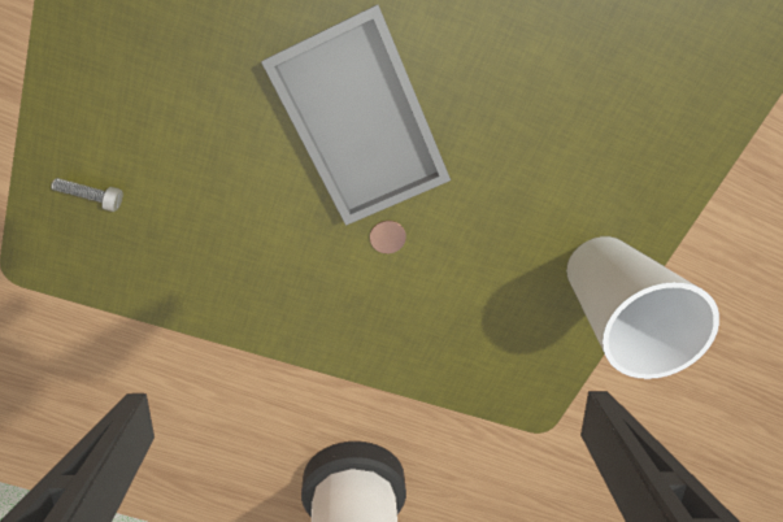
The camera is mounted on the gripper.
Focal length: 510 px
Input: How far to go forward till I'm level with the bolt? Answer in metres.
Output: 0.229
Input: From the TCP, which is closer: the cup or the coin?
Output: coin
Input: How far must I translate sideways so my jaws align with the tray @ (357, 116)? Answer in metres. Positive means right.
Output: -0.006
